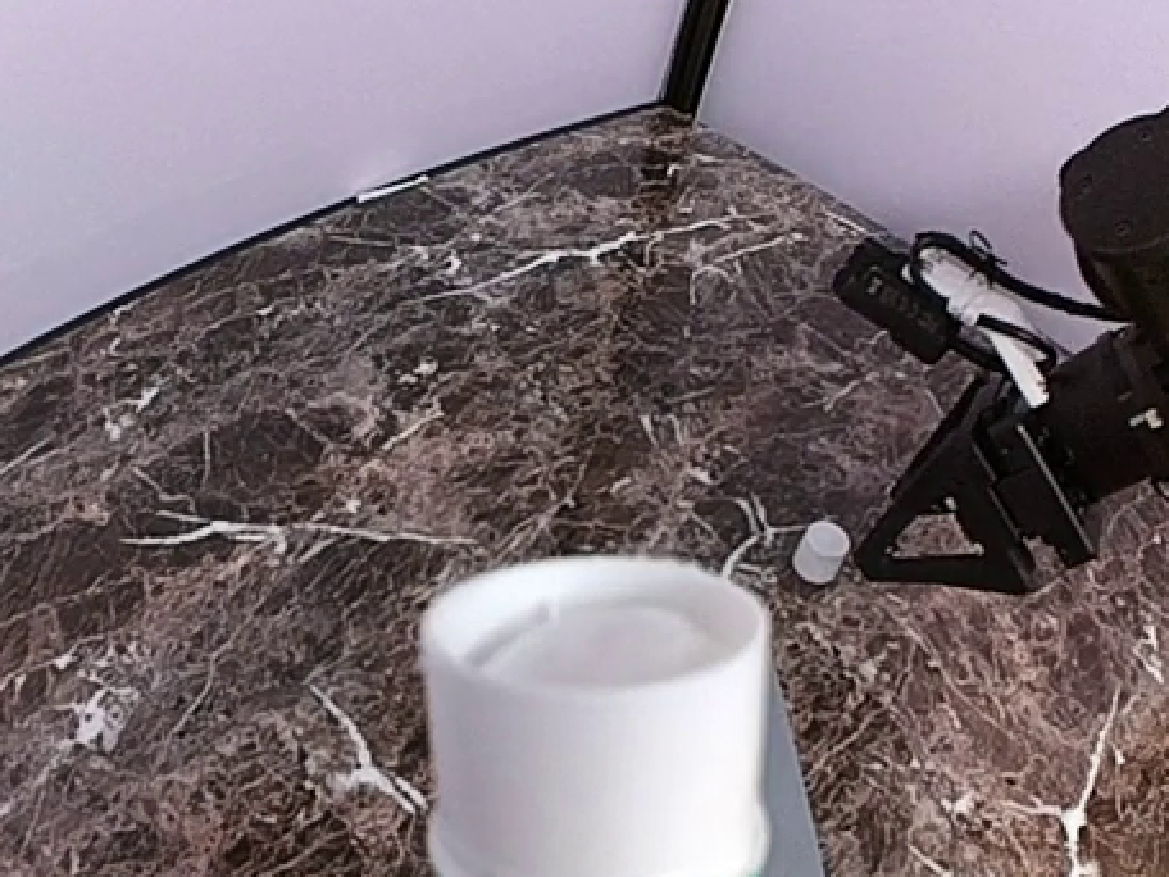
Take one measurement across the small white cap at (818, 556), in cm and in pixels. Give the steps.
True span ~ 3.2 cm
Endpoints: (805, 581), (836, 525)
Span in pixels = sqrt((836 - 805)**2 + (581 - 525)**2) = 64 px
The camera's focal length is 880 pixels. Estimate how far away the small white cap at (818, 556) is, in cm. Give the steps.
Distance from the camera = focal length * true span / span in pixels = 880 * 3.2 / 64 = 44.0 cm
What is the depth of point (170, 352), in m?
0.460
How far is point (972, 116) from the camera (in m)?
0.662
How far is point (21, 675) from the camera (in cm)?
32.8
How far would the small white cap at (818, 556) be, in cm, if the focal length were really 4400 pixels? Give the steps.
Distance from the camera = focal length * true span / span in pixels = 4400 * 3.2 / 64 = 220.0 cm
